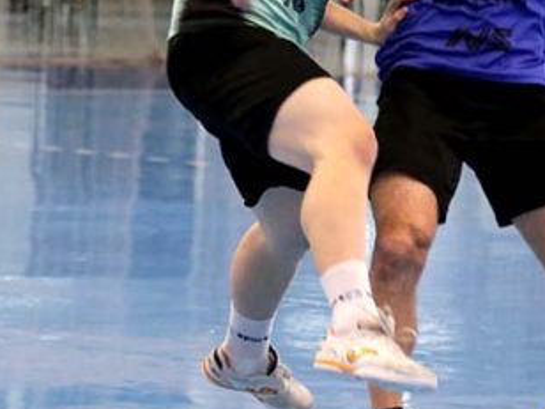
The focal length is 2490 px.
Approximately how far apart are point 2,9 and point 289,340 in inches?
1433

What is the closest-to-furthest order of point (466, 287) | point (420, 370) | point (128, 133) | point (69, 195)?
point (420, 370) < point (466, 287) < point (69, 195) < point (128, 133)

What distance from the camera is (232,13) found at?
20.4 feet

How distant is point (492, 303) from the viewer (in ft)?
33.4

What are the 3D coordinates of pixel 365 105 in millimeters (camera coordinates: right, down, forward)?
(817, -872, 21875)

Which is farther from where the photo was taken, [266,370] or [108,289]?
[108,289]

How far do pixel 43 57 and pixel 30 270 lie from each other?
59.0ft

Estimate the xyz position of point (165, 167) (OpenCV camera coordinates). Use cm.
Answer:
(-68, -24, 1596)

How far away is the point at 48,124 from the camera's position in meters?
19.1

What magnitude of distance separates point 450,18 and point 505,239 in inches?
247

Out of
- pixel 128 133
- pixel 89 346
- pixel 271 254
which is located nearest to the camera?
pixel 271 254

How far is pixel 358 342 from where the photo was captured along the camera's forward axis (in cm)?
557

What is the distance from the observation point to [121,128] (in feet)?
62.6

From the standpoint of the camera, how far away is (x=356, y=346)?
18.3 ft

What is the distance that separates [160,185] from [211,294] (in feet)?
15.5

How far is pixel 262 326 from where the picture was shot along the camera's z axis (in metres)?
6.88

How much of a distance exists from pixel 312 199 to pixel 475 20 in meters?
0.87

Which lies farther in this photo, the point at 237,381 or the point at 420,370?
the point at 237,381

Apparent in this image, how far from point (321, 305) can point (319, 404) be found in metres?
2.21

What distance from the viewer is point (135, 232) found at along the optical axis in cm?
1232

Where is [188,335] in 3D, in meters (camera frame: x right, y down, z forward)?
(-0.30, 0.47, 9.02)

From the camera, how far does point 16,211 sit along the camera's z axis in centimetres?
1306

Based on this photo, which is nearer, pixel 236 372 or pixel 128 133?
pixel 236 372
